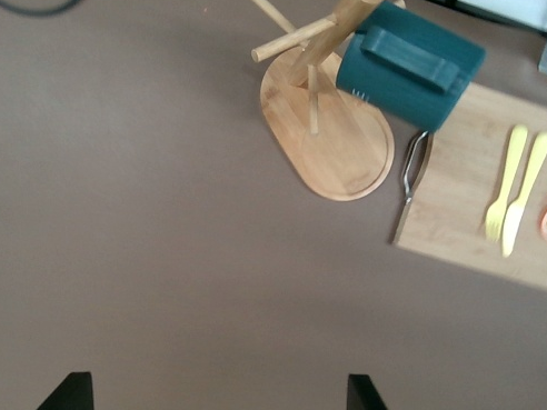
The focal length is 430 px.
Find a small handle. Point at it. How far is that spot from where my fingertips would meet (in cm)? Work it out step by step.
Where the fingertips would meet: pixel (219, 399), depth: about 16.4 cm
Small handle: pixel (395, 51), depth: about 32.0 cm
Ahead = object depth - fingertip depth = 32.0 - 16.4 = 15.6 cm
Right of the fingertips: about 12.1 cm
Down from the fingertips: about -20.1 cm
Straight-line distance = sqrt(ahead^2 + right^2 + down^2) = sqrt(15.6^2 + 12.1^2 + (-20.1)^2) = 28.2 cm
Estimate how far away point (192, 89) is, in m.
0.566
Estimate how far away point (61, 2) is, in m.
0.538
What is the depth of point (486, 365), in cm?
65.4
